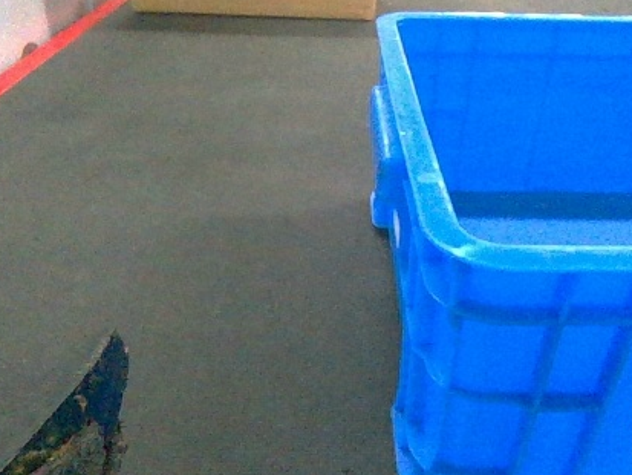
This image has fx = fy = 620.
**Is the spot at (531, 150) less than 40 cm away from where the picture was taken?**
no

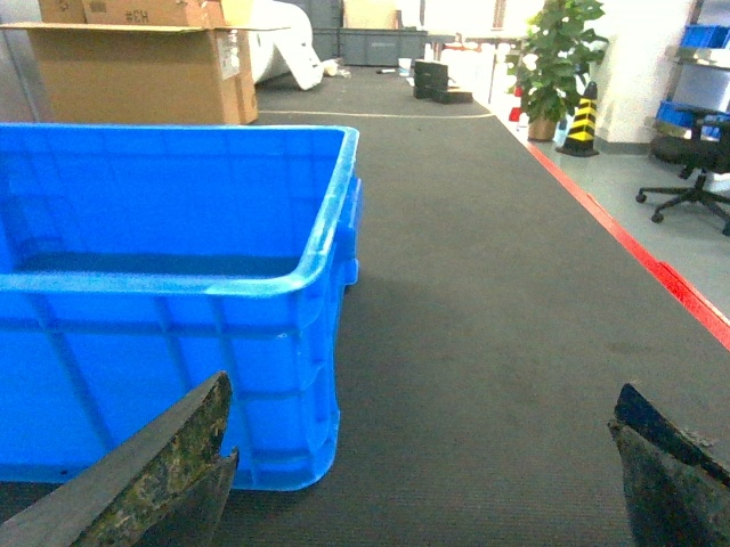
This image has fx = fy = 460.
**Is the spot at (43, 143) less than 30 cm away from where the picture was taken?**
no

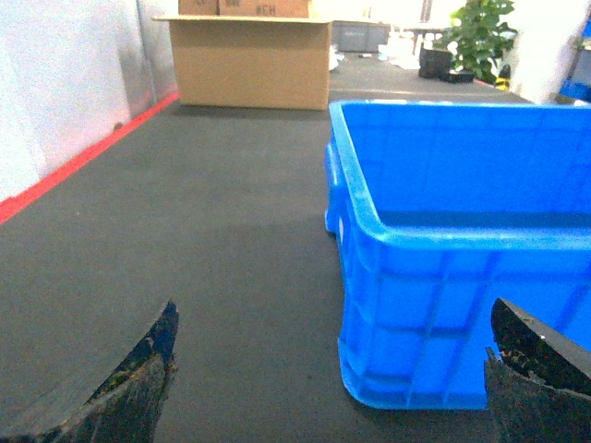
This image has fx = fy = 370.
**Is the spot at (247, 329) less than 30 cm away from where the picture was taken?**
no

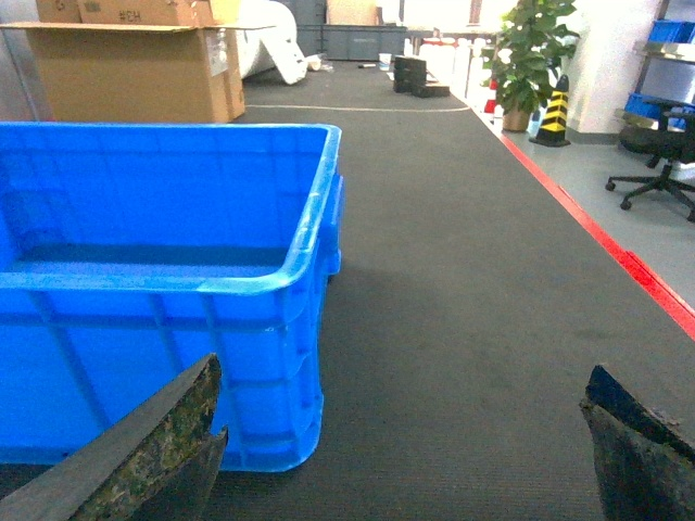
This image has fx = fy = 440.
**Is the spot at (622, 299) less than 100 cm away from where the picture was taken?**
yes

